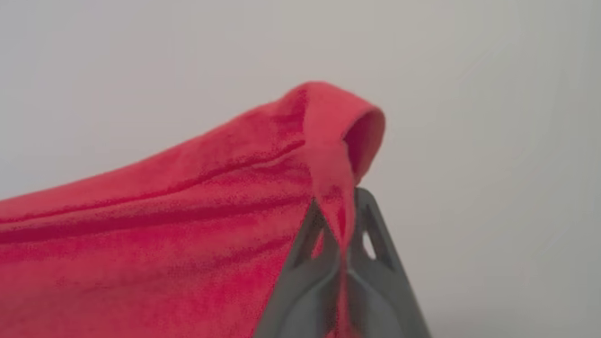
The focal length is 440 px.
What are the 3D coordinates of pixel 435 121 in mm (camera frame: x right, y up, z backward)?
(121, 42, -390)

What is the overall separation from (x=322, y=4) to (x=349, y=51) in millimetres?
47

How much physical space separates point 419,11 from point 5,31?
1.269 feet

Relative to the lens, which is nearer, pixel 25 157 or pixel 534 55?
pixel 534 55

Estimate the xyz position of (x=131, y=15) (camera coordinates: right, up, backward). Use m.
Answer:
(-0.154, 0.140, -0.408)

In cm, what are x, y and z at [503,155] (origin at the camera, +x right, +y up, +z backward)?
(18.6, 1.2, -39.3)

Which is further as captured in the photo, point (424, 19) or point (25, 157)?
point (25, 157)

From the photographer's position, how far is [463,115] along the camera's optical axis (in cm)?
38.3

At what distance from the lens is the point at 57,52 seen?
1.411 feet

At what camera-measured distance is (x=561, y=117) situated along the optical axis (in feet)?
1.223

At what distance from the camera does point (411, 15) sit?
14.03 inches

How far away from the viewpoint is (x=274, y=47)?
0.389m

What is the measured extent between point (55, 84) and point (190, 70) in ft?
0.455

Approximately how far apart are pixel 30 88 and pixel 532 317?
0.551 m

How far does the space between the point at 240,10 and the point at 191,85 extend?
8.3cm

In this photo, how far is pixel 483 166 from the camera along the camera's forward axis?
0.401m

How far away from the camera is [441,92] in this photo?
376 millimetres

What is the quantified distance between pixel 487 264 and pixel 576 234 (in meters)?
0.090

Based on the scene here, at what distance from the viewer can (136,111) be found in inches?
16.92

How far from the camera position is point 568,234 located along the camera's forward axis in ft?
1.365
